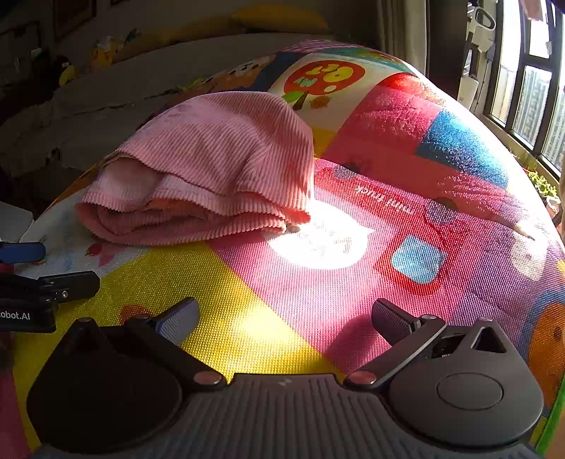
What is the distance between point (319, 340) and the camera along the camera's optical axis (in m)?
0.138

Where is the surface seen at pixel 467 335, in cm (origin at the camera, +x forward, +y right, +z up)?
(7.1, 6.3, -3.3)

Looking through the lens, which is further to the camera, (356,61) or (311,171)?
(356,61)

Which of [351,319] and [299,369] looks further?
[351,319]

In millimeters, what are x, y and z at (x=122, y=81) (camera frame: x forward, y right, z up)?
(1125, -956, 933)

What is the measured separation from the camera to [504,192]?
6.65 inches

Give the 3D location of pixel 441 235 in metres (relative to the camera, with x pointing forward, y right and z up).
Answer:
(0.177, 0.121, 0.003)

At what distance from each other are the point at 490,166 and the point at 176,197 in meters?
0.279

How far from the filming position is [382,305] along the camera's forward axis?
120 millimetres

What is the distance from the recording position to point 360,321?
145 mm

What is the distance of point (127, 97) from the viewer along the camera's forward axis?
3.812 feet

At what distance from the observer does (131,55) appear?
3.549ft

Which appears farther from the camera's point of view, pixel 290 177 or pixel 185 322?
pixel 290 177

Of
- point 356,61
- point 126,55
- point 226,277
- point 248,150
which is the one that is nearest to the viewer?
point 226,277

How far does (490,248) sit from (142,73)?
1625 millimetres

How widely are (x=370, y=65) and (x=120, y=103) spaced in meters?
1.442

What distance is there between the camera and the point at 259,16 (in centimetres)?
80.3

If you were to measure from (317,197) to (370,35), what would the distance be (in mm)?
980

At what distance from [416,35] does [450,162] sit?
2.557 feet

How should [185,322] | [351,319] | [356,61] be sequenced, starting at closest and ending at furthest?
[185,322]
[351,319]
[356,61]

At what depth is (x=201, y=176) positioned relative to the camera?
210 mm

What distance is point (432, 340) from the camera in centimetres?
7.4

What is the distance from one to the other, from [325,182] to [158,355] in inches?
8.59
